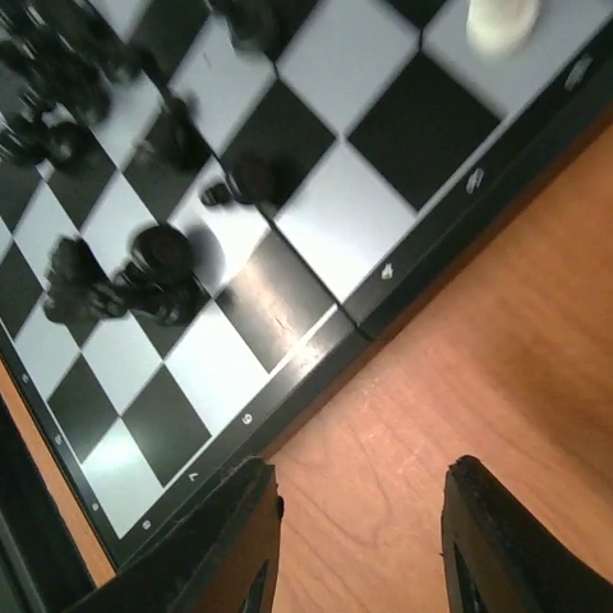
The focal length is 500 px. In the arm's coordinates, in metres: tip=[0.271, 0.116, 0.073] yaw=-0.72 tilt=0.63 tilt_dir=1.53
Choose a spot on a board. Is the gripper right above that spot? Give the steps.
Board: at (400, 137)
Where the gripper would land: (438, 429)
Offset right in the picture ≈ -0.005 m
Offset up in the picture ≈ 0.078 m
Picture right, in the arm's axes = (cos(yaw), sin(yaw)) = (cos(-0.72), sin(-0.72)) = (0.752, -0.659)
Picture up, in the arm's axes = (-sin(yaw), cos(yaw)) = (0.659, 0.752)
Move = offset right × picture right + offset up × picture up = -0.005 × (0.752, -0.659) + 0.078 × (0.659, 0.752) = (0.048, 0.062) m
New position = tip + move = (0.271, 0.116) + (0.048, 0.062) = (0.319, 0.178) m
Length of the move = √(0.048² + 0.062²) = 0.078 m
Lined up (within 0.02 m)? 0.078 ≥ 0.02, so no
